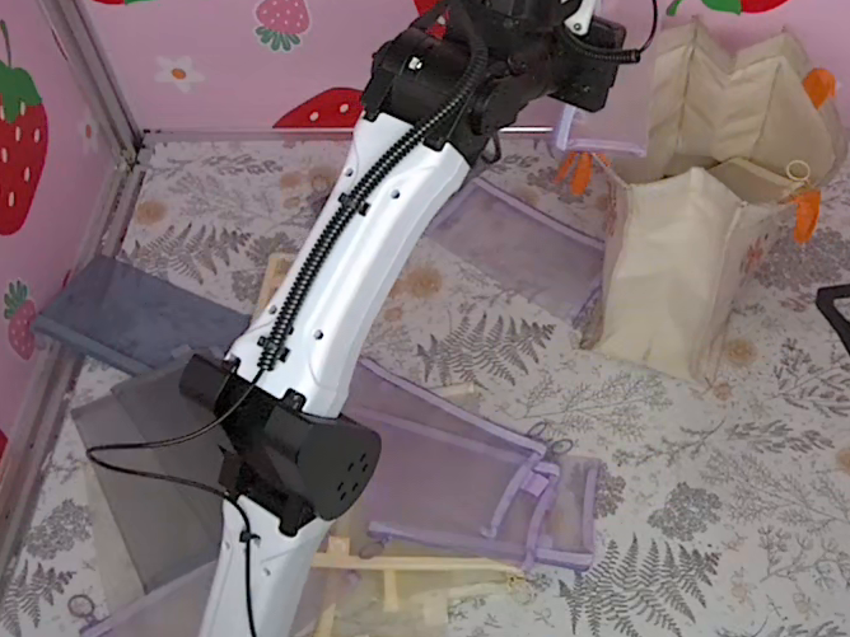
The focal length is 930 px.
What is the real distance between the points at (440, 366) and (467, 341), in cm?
4.2
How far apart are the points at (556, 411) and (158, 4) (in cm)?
67.3
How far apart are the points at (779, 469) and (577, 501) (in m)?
0.210
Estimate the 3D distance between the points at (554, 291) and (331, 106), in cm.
40.9
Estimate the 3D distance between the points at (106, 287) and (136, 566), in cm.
36.6
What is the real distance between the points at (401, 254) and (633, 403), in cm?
49.5
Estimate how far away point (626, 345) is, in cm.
101.1
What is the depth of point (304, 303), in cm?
53.9
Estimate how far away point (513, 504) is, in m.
0.893
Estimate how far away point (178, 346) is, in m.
1.015
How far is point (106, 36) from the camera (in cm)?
114.5
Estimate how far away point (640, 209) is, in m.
0.875
